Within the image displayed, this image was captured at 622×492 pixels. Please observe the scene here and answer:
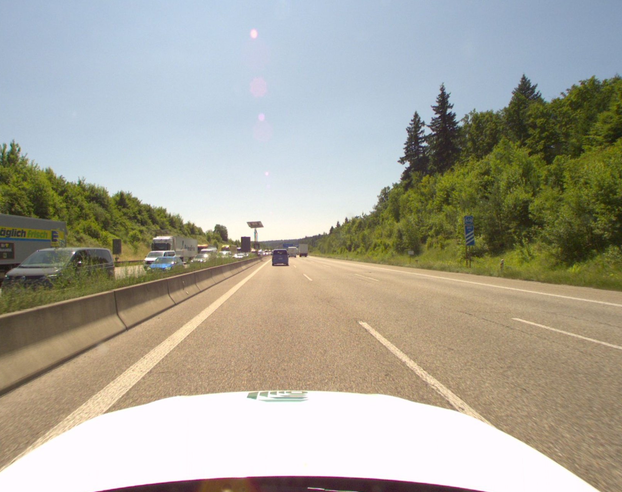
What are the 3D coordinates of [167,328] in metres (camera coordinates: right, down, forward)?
(-2.91, 1.63, 7.18)

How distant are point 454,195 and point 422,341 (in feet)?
168

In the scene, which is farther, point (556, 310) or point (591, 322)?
point (556, 310)

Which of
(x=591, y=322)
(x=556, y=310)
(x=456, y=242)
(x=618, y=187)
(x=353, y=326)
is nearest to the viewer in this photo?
(x=353, y=326)

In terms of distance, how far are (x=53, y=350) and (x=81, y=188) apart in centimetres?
7709

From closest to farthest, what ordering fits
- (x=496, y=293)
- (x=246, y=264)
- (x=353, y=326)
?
(x=353, y=326), (x=496, y=293), (x=246, y=264)

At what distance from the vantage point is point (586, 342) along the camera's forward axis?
6414 mm

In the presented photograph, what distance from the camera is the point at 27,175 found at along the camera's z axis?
4889 cm

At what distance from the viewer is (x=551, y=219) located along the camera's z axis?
24174 mm

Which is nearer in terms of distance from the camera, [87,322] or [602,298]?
[87,322]

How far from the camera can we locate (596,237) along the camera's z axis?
22.7 metres

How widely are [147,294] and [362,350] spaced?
5759 millimetres

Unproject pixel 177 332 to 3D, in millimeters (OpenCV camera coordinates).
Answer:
(-2541, 1619, 6774)

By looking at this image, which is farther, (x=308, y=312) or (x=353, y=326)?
(x=308, y=312)

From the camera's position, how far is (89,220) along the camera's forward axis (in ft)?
203

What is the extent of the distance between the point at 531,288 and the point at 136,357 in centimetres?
1470

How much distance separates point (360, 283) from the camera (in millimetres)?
17368

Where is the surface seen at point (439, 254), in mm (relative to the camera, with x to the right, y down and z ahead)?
(13329, 857, 41422)

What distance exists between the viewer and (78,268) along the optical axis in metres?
8.16

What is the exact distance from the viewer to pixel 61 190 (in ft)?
190

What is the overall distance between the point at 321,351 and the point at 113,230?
72503 mm

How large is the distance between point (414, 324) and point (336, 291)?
6554 millimetres

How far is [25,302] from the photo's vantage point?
4.62m
